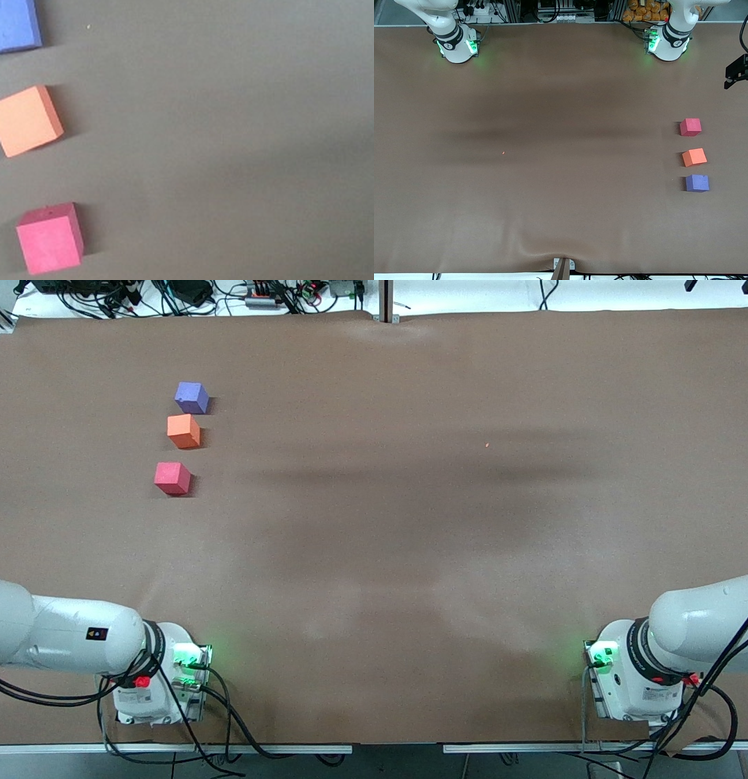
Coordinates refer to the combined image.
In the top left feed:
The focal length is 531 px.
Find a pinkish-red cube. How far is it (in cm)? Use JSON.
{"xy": [49, 241], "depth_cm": 59.0}
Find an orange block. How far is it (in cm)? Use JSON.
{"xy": [23, 122], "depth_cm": 55.9}
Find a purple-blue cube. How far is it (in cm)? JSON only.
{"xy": [4, 19], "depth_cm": 54.7}
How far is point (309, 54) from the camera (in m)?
0.616
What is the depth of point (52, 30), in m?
0.607
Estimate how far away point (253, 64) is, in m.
0.617
